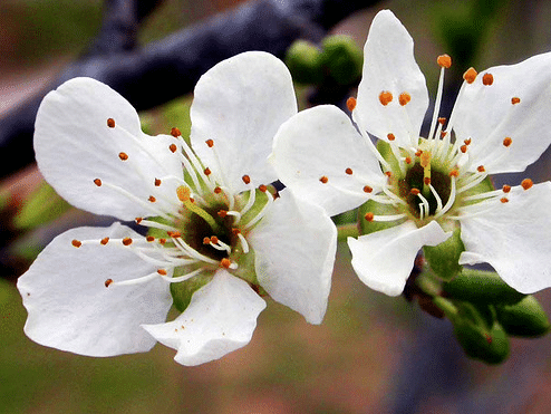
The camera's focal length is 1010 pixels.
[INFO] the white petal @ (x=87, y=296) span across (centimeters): 0.9
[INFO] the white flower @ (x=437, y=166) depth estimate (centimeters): 7.5
